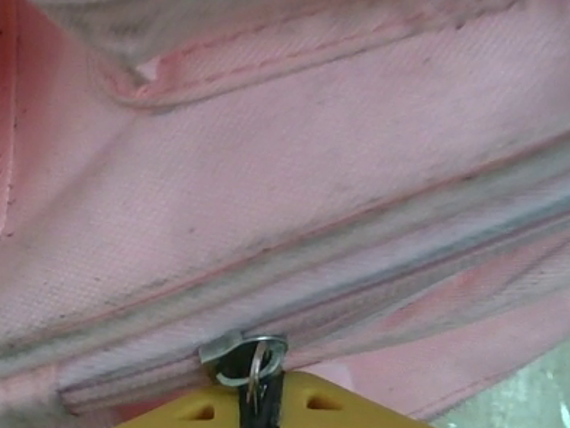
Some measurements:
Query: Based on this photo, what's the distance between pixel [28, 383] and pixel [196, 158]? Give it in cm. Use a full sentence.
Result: The estimated distance from pixel [196, 158] to pixel [28, 383] is 4.4 cm.
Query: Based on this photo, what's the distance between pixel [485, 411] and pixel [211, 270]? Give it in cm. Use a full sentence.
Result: The estimated distance from pixel [211, 270] to pixel [485, 411] is 12.7 cm.
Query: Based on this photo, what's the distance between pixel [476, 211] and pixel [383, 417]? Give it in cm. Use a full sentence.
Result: The estimated distance from pixel [383, 417] to pixel [476, 211] is 3.7 cm.
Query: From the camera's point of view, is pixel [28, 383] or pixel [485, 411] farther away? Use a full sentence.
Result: Comparing pixel [28, 383] and pixel [485, 411], the more distant object is pixel [485, 411].
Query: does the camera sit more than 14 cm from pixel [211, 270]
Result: no
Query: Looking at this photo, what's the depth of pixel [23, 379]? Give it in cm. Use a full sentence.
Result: From the look of it, pixel [23, 379] is 8.7 cm from the camera.
